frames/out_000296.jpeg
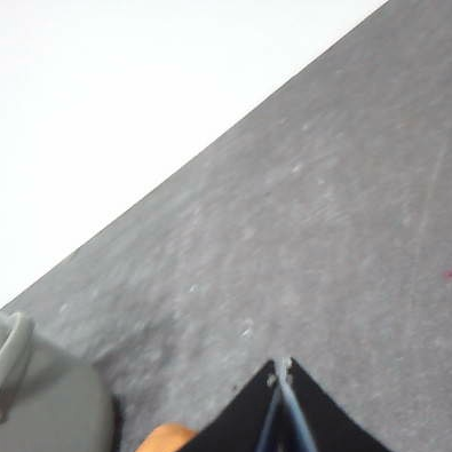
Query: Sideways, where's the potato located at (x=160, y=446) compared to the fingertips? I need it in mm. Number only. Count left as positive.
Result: 59
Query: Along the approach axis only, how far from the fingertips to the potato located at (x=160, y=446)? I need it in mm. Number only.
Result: 92
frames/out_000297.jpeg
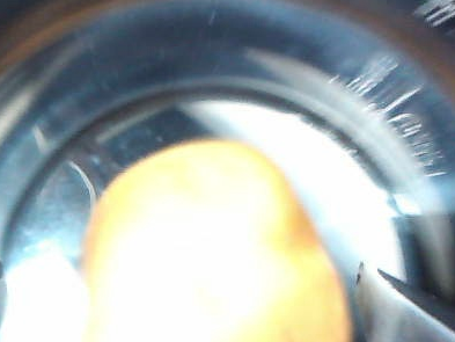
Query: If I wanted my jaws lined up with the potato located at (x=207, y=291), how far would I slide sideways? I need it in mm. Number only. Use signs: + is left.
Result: -5
